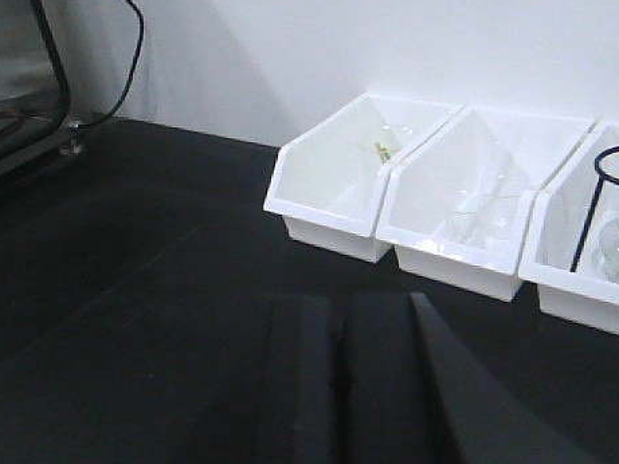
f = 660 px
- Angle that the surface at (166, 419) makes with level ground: 0 deg
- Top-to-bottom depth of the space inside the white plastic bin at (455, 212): 10.4cm
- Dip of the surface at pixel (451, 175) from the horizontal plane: 87 deg
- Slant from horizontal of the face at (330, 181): 88 deg
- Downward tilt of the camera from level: 32 deg
